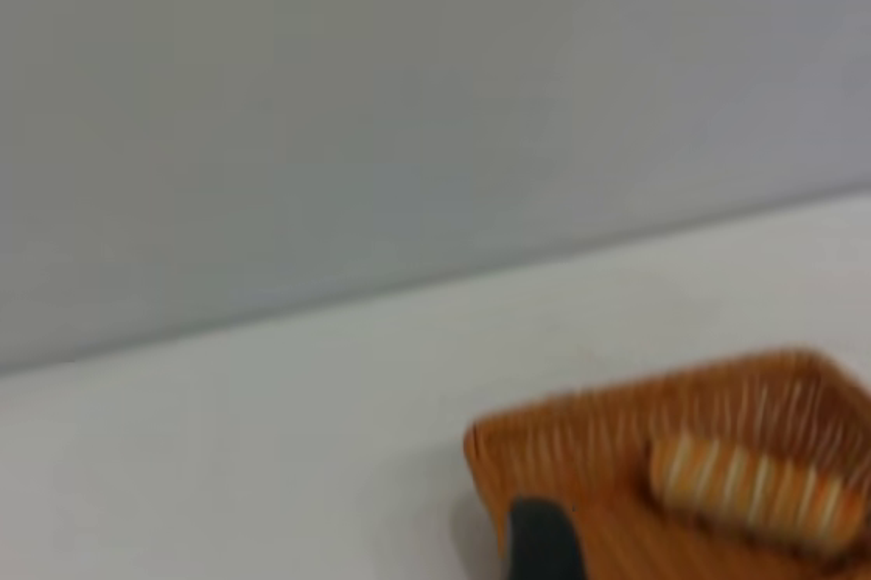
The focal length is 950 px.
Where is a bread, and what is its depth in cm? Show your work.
Pixel: (772, 499)
Opposite edges: (745, 532), (767, 455)
Apparent span = √((767 - 745)² + (532 - 455)²) = 80 px
Real span ≈ 5.5 cm
Depth = focal length · real span / apparent span = 950 · 5.5 / 80 = 65.3 cm
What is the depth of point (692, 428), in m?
0.720
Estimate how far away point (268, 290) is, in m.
0.909
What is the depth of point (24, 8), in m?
0.678
